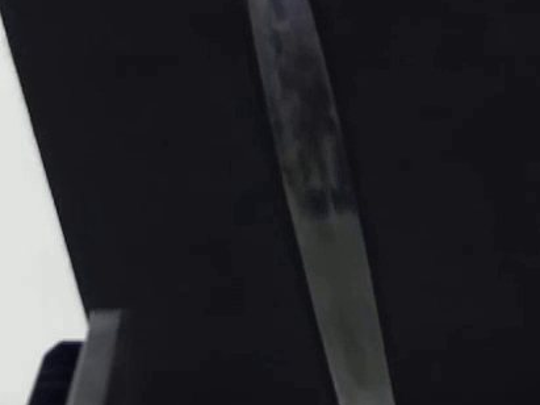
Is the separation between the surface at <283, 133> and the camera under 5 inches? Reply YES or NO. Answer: NO
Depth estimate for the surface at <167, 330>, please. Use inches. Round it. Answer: 9 inches
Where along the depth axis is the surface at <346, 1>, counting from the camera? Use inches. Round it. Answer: 8 inches
